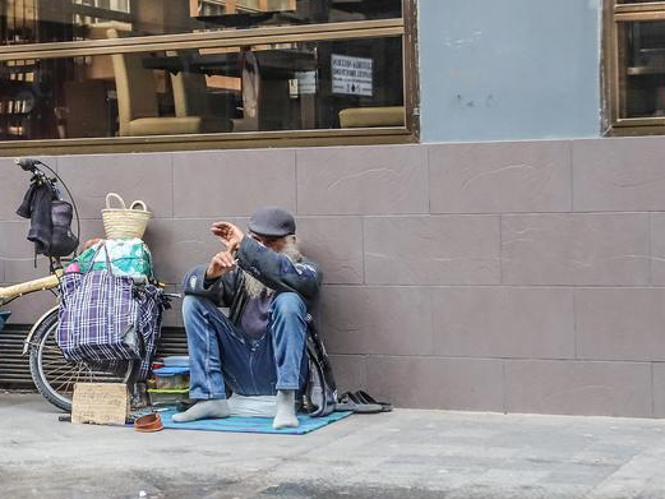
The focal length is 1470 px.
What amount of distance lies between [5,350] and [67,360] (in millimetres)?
1028

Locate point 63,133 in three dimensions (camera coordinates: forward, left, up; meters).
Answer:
(9.20, 1.69, 0.73)

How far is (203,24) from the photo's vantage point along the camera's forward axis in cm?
894

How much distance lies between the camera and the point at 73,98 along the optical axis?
920cm

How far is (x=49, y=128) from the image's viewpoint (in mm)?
9224

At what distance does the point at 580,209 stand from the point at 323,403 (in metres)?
1.71

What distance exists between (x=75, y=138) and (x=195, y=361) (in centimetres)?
207

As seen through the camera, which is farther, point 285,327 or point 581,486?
point 285,327

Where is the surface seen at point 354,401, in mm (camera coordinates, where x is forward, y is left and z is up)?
(8160, -120, -842)

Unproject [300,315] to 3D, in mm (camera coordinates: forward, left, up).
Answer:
(7593, 165, -343)

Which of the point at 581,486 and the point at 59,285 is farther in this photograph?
the point at 59,285

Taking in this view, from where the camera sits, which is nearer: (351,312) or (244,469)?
(244,469)

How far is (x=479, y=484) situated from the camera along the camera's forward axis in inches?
238

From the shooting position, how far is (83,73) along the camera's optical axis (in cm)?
920

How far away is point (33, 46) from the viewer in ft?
30.7

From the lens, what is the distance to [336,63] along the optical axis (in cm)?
846

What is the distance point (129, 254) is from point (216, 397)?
109 cm

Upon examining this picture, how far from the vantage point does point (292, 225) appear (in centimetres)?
792

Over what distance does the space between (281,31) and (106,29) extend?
122cm

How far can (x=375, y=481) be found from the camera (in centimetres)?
617

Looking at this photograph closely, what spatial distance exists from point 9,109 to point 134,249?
160 centimetres
